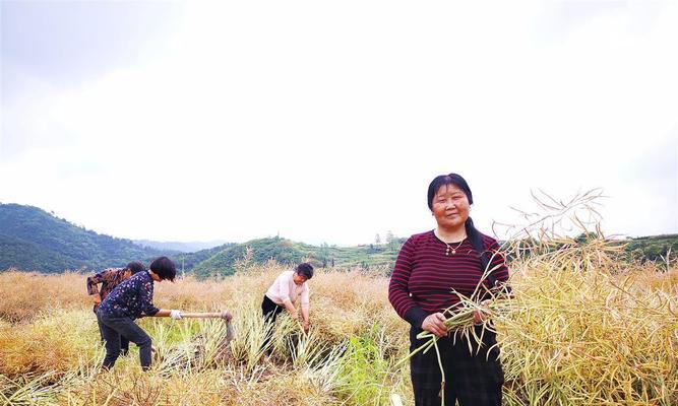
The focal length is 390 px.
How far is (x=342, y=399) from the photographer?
3.17 meters

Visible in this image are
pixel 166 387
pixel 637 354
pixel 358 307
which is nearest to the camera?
pixel 637 354

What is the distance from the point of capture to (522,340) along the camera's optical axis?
161 cm

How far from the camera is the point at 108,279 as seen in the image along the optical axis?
473 cm

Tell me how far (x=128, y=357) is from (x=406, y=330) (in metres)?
3.06

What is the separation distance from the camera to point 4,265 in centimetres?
2383

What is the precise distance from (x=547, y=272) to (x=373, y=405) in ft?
6.24

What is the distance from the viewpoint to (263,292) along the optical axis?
5863 mm

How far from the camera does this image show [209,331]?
4.40 meters

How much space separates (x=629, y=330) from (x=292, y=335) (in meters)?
3.83

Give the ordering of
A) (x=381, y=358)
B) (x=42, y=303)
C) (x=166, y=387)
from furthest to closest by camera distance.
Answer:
(x=42, y=303) → (x=381, y=358) → (x=166, y=387)

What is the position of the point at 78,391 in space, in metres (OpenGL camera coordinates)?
(-1.37, -0.99, -2.06)

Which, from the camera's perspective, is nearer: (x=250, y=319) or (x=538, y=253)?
(x=538, y=253)

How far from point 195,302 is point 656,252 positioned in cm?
754

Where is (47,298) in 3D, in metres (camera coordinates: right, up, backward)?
(-6.06, -1.99, -8.09)

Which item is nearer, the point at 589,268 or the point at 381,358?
the point at 589,268

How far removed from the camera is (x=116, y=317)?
3510mm

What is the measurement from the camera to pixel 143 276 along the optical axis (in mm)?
3637

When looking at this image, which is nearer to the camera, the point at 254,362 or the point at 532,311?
the point at 532,311

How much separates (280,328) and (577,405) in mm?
3482

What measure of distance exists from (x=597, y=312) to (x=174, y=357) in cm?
370

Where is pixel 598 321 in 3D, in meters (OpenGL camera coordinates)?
(0.93, -0.42, -1.40)

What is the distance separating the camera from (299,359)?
4008 mm
